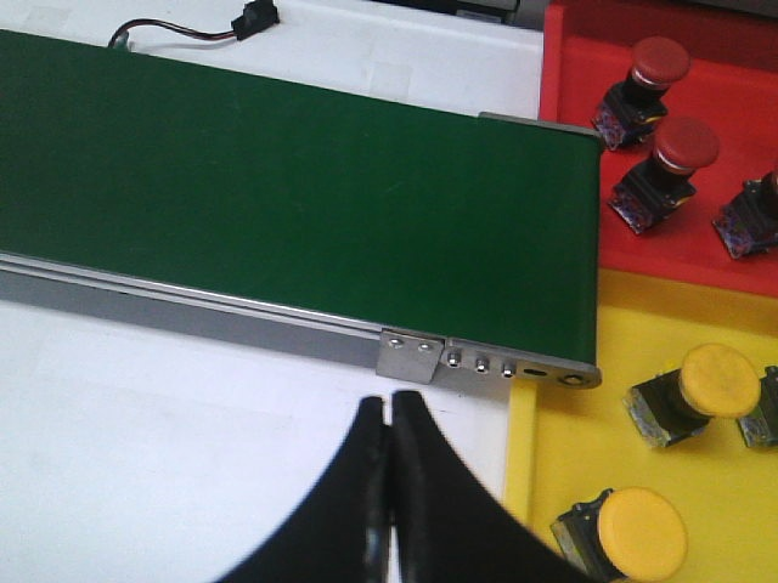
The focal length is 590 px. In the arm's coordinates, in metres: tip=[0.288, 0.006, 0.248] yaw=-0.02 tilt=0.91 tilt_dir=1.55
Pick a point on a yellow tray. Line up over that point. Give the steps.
Yellow tray: pixel (576, 446)
Where the gripper would land: (398, 568)
Offset right in the image ≈ 0.106 m
Offset up in the image ≈ 0.061 m
Image right, in the arm's axes = (cos(yaw), sin(yaw)) = (cos(-0.02), sin(-0.02)) = (1.000, -0.020)
Image up, in the arm's axes = (-sin(yaw), cos(yaw)) = (0.020, 1.000)
Move = offset right × image right + offset up × image up = 0.106 × (1.000, -0.020) + 0.061 × (0.020, 1.000) = (0.107, 0.059) m
Goal = tip + move = (0.288, 0.006) + (0.107, 0.059) = (0.395, 0.065) m
Distance to move = √(0.107² + 0.059²) = 0.122 m
Already lined up (within 0.02 m)? 0.122 ≥ 0.02, so no
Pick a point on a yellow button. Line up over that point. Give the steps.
Yellow button: pixel (720, 381)
Where the gripper would land: (398, 568)
Offset right in the image ≈ 0.159 m
Offset up in the image ≈ 0.070 m
Image right, in the arm's axes = (cos(yaw), sin(yaw)) = (cos(-0.02), sin(-0.02)) = (1.000, -0.020)
Image up, in the arm's axes = (-sin(yaw), cos(yaw)) = (0.020, 1.000)
Move = offset right × image right + offset up × image up = 0.159 × (1.000, -0.020) + 0.070 × (0.020, 1.000) = (0.160, 0.067) m
Goal = tip + move = (0.288, 0.006) + (0.160, 0.067) = (0.448, 0.073) m
Distance to move = √(0.160² + 0.067²) = 0.173 m
Already lined up (within 0.02 m)? 0.173 ≥ 0.02, so no
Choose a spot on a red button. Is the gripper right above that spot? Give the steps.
Red button: pixel (660, 60)
Where the gripper would land: (398, 568)
Offset right in the image ≈ 0.180 m
Offset up in the image ≈ 0.285 m
Image right, in the arm's axes = (cos(yaw), sin(yaw)) = (cos(-0.02), sin(-0.02)) = (1.000, -0.020)
Image up, in the arm's axes = (-sin(yaw), cos(yaw)) = (0.020, 1.000)
Move = offset right × image right + offset up × image up = 0.180 × (1.000, -0.020) + 0.285 × (0.020, 1.000) = (0.186, 0.281) m
Goal = tip + move = (0.288, 0.006) + (0.186, 0.281) = (0.474, 0.287) m
Distance to move = √(0.186² + 0.281²) = 0.337 m
Lined up (within 0.02 m)? 0.337 ≥ 0.02, so no
